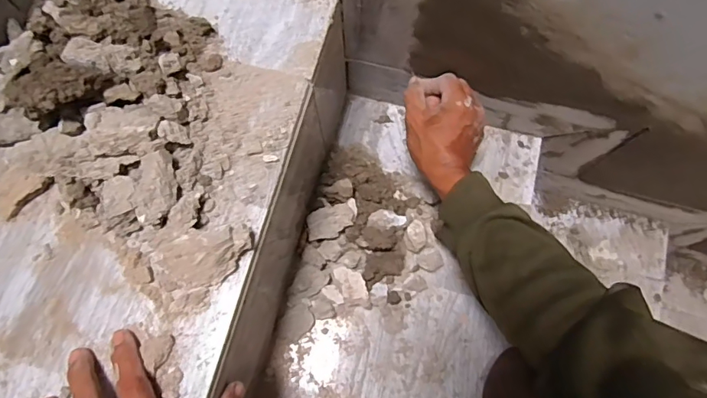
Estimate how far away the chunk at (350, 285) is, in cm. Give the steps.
Opposite edges: (342, 266), (359, 299)
True span ≈ 4.2 cm
Span in the image = sqrt((359 - 342)^2 + (299 - 266)^2) = 37 px
Focal length ≈ 490 px
Distance = focal length * true span / span in the image = 490 * 4.2 / 37 = 55.6 cm
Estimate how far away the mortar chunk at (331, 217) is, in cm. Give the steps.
Opposite edges: (306, 229), (356, 214)
True span ≈ 6.0 cm
Span in the image = sqrt((356 - 306)^2 + (229 - 214)^2) = 52 px
Distance = focal length * true span / span in the image = 490 * 6.0 / 52 = 56.5 cm
